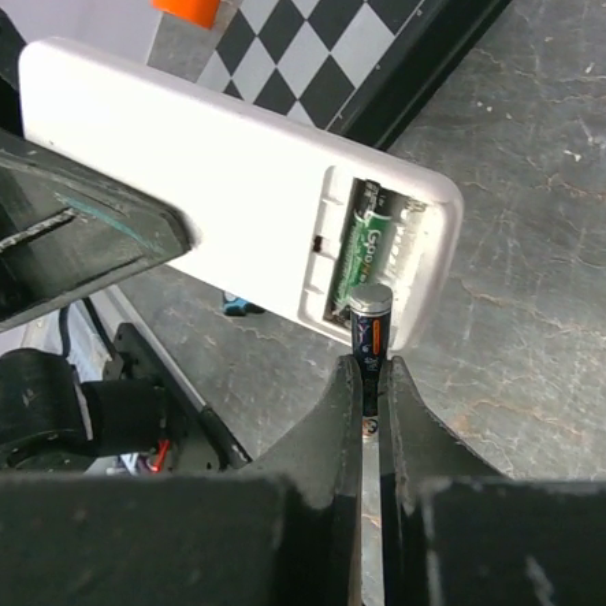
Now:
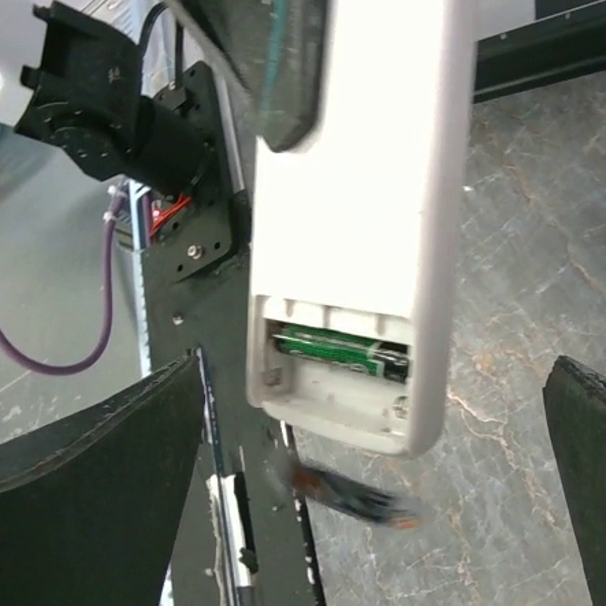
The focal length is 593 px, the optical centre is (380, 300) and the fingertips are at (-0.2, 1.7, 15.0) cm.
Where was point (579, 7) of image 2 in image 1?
[343, 105]
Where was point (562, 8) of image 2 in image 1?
[333, 114]
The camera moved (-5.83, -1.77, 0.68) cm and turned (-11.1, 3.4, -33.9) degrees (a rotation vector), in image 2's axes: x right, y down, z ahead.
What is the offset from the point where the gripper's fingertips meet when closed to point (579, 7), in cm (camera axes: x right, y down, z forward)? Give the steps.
Match in image 1: (343, 105)
Lens distortion: small
With the camera's turn undone = (343, 105) rotated by (11.1, -3.4, 33.9) degrees = (465, -22)
Parallax in x = 465 − 579 = -114 px
Pixels from centre = 465 − 380 = 85 px
Depth = (focal length × move right − pixels from centre × move ahead) ÷ parallax = (593 × (-5.83) − 85 × 0.68) ÷ (-114) = (-3457.19 − 57.8) ÷ (-114) = -3514.99 ÷ (-114) = 30.8 cm
Right of the camera ≈ 10.5 cm
Down from the camera ≈ -15.4 cm
Offset = (right, down, depth) − fingertips = (10.5, -15.4, 30.8) − (-0.2, 1.7, 15.0) = (10.7, -17.1, 15.8) cm
Would closing now pinch that exact spot? no
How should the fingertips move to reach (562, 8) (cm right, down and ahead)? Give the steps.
Match in image 1: (333, 114)
Lens distortion: small
With the camera's turn undone = (333, 114) rotated by (11.1, -3.4, 33.9) degrees = (451, -20)
Parallax in x = 451 − 562 = -111 px
Pixels from centre = 451 − 380 = 71 px
Depth = (focal length × move right − pixels from centre × move ahead) ÷ parallax = (593 × (-5.83) − 71 × 0.68) ÷ (-111) = (-3457.19 − 48.28) ÷ (-111) = -3505.47 ÷ (-111) = 31.6 cm
Right of the camera ≈ 9.8 cm
Down from the camera ≈ -15.7 cm
Offset = (right, down, depth) − fingertips = (9.8, -15.7, 31.6) − (-0.2, 1.7, 15.0) = (10.0, -17.4, 16.6) cm
Would closing now pinch that exact spot? no
